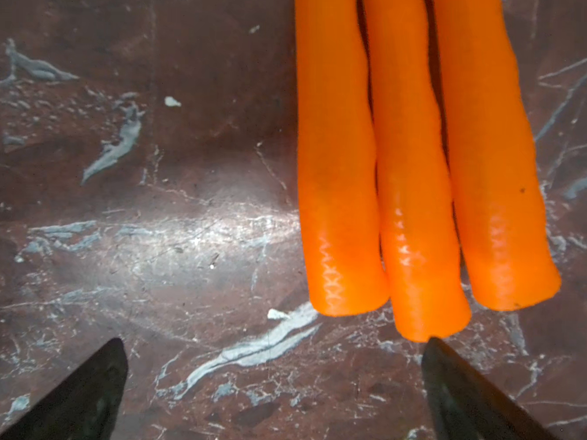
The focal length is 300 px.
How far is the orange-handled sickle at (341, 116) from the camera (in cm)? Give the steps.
True size ~ 2.4 cm
Edges: (298, 121), (370, 114)
Size in pixels = sqrt((370 - 298)**2 + (121 - 114)**2) = 72 px
Depth = focal length * true size / size in pixels = 300 * 2.4 / 72 = 10.0 cm
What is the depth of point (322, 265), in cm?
10.8
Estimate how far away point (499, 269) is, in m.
0.110
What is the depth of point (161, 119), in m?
0.110
